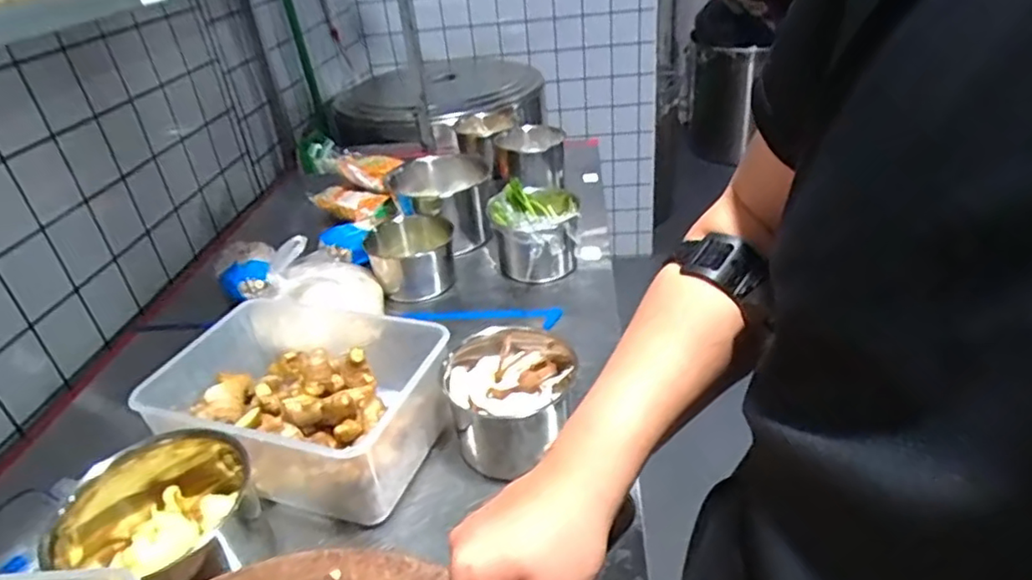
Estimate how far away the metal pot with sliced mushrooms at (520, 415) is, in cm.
72.4
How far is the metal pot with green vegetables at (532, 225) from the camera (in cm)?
103.4
